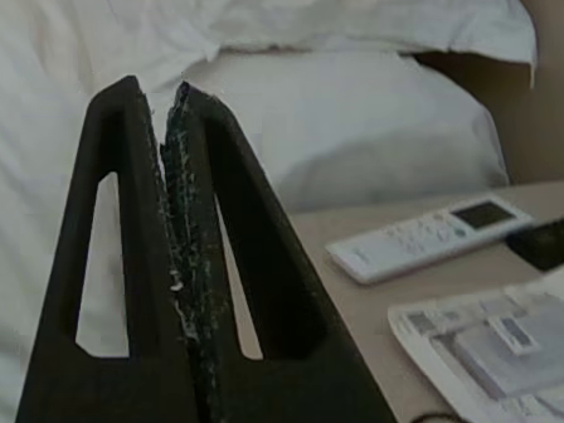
Q1. Which is farther from the spot the photo was taken from, the surface at (183,34) or the surface at (100,3)? Use a full sentence.
A1. In terms of distance to the camera, between the surface at (183,34) and the surface at (100,3) the larger belongs to the surface at (100,3).

Q2. Work out which of the surface at (536,326) and the surface at (402,44) is closer to the camera. Use a full sentence.
A2. Between the surface at (536,326) and the surface at (402,44), the lens is nearest to the surface at (536,326).

Q3. Of the surface at (341,137) and the surface at (540,49), is the latter farther from the camera?
A3. Yes

Q4. Compute the depth of the surface at (305,100) in camera coordinates. A rough figure will do. Use a full sentence.
A4. The surface at (305,100) appears at a camera distance of 831 millimetres.

Q5. Measure the surface at (183,34) to the surface at (540,49), straight line. A rough figure will do. Use a full sentence.
A5. The segment joining the surface at (183,34) and the surface at (540,49) has a length of 404 millimetres.

